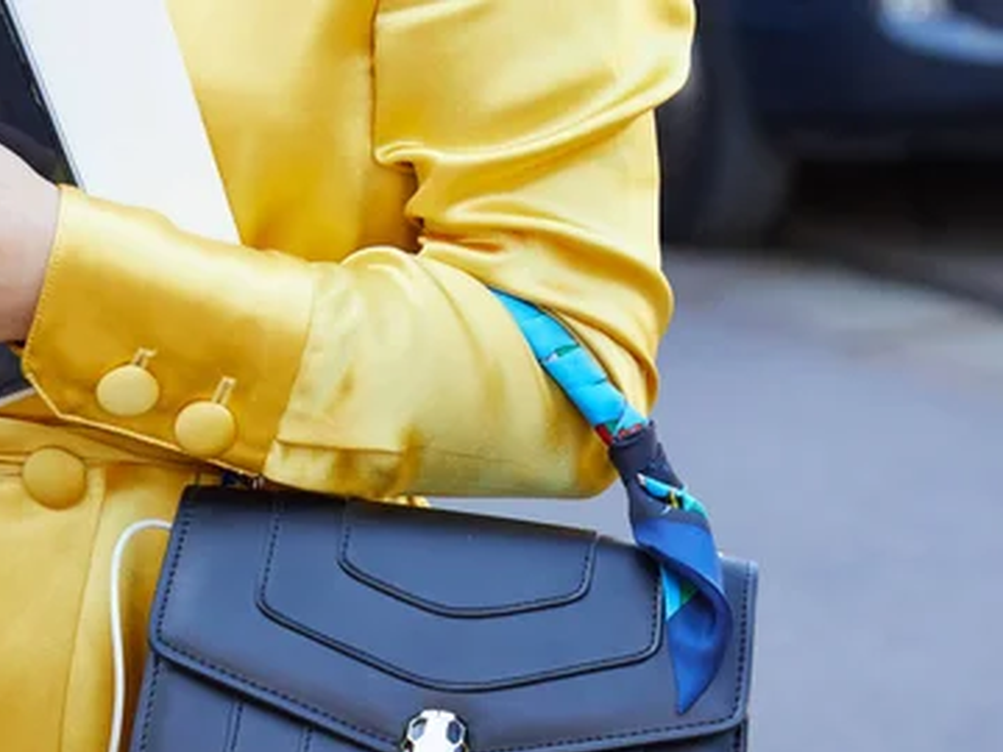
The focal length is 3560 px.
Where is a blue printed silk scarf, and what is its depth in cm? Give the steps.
Pixel: (650, 502)
Opposite edges: (511, 296), (717, 669)
Apparent size = √((717 - 511)² + (669 - 296)²) = 426 px
True size ≈ 17.7 cm
Depth = focal length × true size / apparent size = 3560 × 17.7 / 426 = 147.9 cm
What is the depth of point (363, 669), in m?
1.478
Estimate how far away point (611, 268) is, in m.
1.488
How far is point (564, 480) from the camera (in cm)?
151.8
